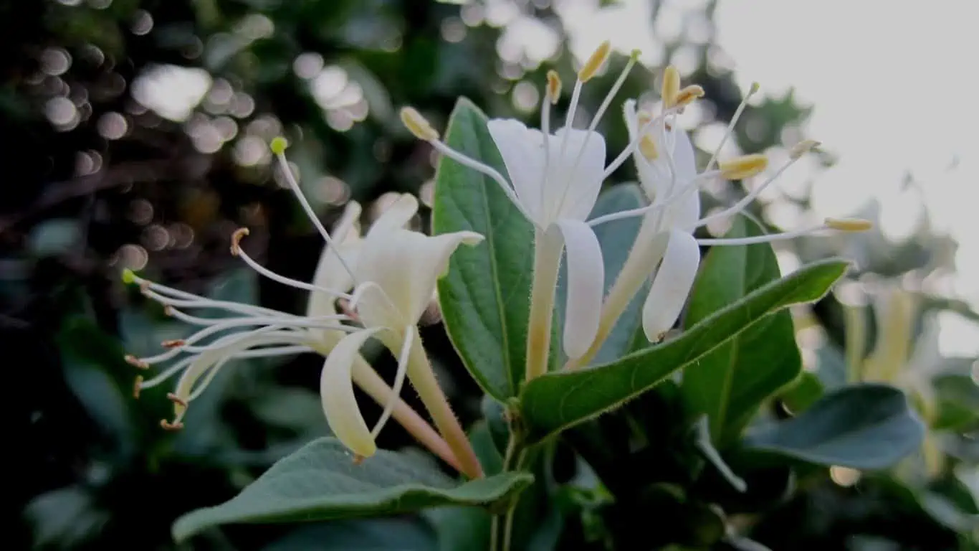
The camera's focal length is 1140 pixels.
Query: How long is it, the cluster of white flowers (cm)? Just the number.
Result: 9.7
Query: Along whichever side is longest, how long is the green leaf at pixel (345, 488) (cm)? Just the number.
Result: 4.1
